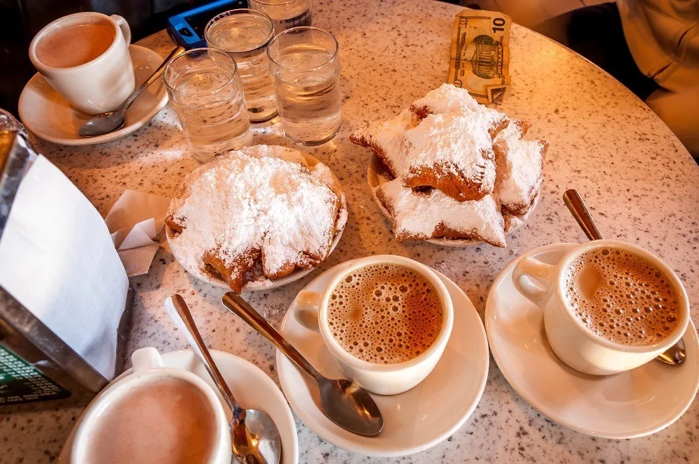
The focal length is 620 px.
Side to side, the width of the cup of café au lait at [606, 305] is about 8 centimeters.
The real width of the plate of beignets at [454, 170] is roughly 15 centimeters.
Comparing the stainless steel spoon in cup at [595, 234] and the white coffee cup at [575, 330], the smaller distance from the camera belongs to the white coffee cup.
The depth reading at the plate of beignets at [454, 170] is 47 centimeters.
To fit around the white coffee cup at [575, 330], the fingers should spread 9 centimeters.
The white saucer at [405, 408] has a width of 13 centimeters.
